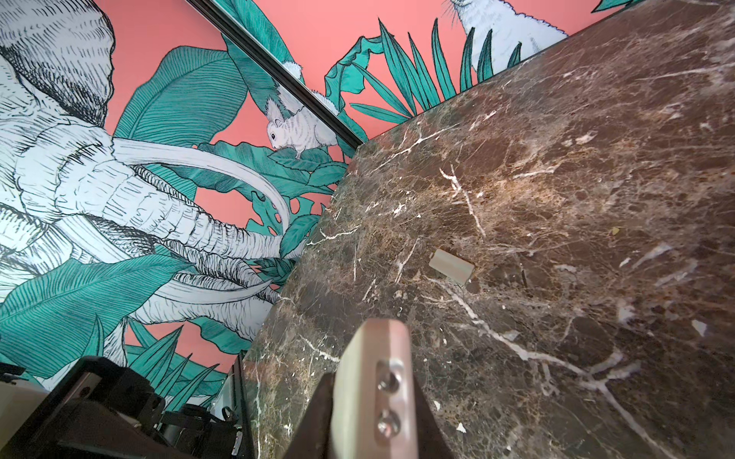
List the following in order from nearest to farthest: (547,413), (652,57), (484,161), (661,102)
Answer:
(547,413)
(661,102)
(652,57)
(484,161)

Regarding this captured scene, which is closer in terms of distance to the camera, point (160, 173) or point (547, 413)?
point (547, 413)

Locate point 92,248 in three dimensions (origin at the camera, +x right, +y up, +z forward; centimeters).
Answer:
(-64.0, -2.1, 60.6)

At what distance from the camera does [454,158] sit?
0.40 meters

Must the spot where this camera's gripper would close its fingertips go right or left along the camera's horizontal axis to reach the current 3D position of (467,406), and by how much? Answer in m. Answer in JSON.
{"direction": "right", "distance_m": 0.089}

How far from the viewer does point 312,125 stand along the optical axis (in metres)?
0.84

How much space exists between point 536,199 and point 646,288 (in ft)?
0.38

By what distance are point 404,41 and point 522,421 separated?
585mm

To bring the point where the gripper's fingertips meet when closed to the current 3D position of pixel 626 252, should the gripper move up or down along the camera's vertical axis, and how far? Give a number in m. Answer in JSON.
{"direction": "up", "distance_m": 0.041}

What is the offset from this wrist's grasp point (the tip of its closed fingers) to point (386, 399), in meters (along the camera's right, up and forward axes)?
(0.006, 0.014, -0.033)

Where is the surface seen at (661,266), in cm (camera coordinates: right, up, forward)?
(19.5, -1.7, 16.9)

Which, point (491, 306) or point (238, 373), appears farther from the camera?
point (238, 373)

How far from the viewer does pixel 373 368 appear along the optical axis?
6.6 cm

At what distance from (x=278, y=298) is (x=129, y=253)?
375 millimetres

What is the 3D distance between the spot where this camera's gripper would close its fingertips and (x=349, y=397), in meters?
0.03

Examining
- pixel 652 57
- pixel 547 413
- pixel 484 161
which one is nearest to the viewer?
pixel 547 413

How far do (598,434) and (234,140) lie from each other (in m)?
0.86

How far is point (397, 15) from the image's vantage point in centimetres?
47.3

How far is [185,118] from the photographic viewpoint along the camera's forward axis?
67.7 cm

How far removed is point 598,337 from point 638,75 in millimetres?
238

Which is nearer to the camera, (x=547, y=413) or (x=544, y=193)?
(x=547, y=413)

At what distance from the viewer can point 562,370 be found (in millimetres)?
182

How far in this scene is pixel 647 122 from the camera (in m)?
0.22

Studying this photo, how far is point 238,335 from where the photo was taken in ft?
2.54

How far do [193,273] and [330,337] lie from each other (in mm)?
500

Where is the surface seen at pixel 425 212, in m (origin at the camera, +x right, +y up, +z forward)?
(0.093, 0.037, 0.397)

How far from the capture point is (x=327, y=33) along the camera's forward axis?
0.58 meters
